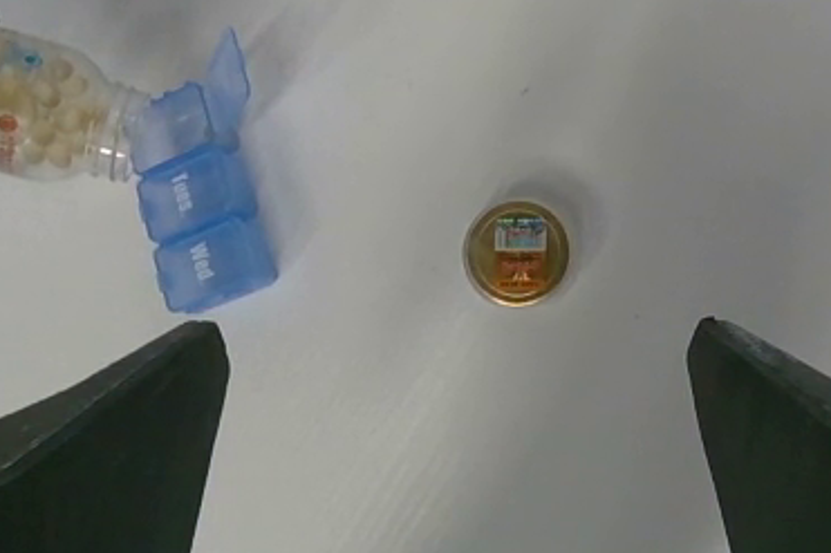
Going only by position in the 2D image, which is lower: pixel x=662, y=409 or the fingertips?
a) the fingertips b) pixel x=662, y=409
b)
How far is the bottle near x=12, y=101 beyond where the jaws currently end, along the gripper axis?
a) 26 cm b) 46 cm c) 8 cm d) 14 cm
d)
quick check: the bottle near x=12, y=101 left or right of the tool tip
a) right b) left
b)
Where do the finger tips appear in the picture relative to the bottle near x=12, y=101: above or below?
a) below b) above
a)
